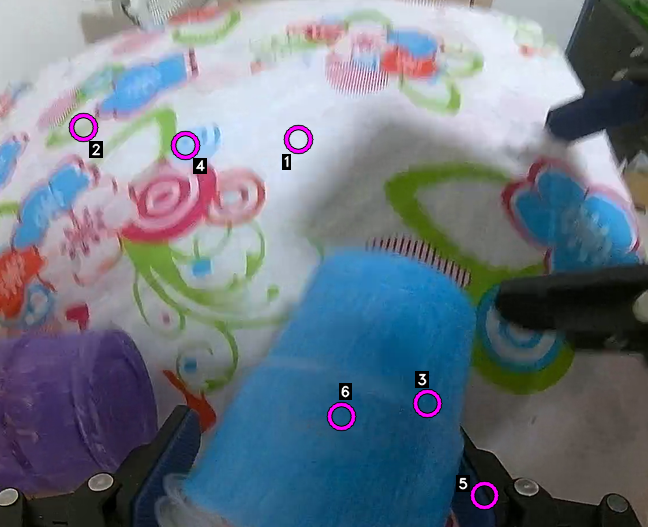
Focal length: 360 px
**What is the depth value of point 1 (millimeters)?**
172 mm

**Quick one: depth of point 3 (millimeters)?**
69 mm

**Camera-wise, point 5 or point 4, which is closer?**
point 5

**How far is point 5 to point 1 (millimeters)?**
166 mm

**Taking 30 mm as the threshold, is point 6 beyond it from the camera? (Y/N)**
Y

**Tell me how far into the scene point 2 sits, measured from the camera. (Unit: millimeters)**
207 mm

